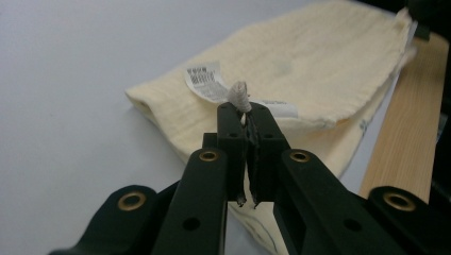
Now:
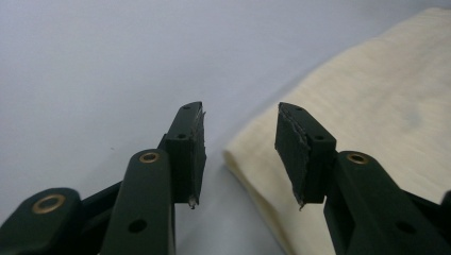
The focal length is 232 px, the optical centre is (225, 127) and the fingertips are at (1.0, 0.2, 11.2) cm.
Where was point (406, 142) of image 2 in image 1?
[278, 83]
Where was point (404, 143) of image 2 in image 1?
[276, 83]
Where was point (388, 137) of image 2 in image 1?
[263, 79]
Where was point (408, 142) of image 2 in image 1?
[279, 82]
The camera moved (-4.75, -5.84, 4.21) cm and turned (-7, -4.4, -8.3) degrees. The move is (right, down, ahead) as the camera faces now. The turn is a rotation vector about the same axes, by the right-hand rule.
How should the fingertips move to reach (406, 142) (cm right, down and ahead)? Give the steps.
Same point in image 1: (278, 83)
Lens distortion: small
With the camera's turn undone = (278, 83) rotated by (7, 4.4, 8.3) degrees = (307, 62)
Disparity in x = 307 - 406 = -99 px
Pixels from centre = 307 - 225 = 82 px
Depth = (focal length * move right - pixels from centre * move ahead) / disparity = (232 * (-4.75) - 82 * 4.21) / (-99) = (-1102 - 345.22) / (-99) = -1447.22 / (-99) = 14.6 cm
Right of the camera: about 11.6 cm
Down from the camera: about 1.0 cm
From the fingertips = (right, down, depth) - fingertips = (11.6, 1.0, 14.6) - (1.0, 0.2, 11.2) = (10.6, 0.8, 3.4) cm
Would closing now pinch that exact spot? no
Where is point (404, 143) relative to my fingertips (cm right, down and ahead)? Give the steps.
Same point in image 1: (276, 83)
Lens distortion: small
With the camera's turn undone = (276, 83) rotated by (7, 4.4, 8.3) degrees = (305, 61)
Disparity in x = 305 - 404 = -99 px
Pixels from centre = 305 - 225 = 80 px
Depth = (focal length * move right - pixels from centre * move ahead) / disparity = (232 * (-4.75) - 80 * 4.21) / (-99) = (-1102 - 336.8) / (-99) = -1438.8 / (-99) = 14.5 cm
Right of the camera = (x - centre x) * depth / focal length = (404 - 225) * 14.5 / 232 = 11.2 cm
Down from the camera = (y - centre y) * depth / focal length = (143 - 127) * 14.5 / 232 = 1.0 cm
From the fingertips = (right, down, depth) - fingertips = (11.2, 1.0, 14.5) - (1.0, 0.2, 11.2) = (10.2, 0.8, 3.3) cm
Would closing now pinch that exact spot? no
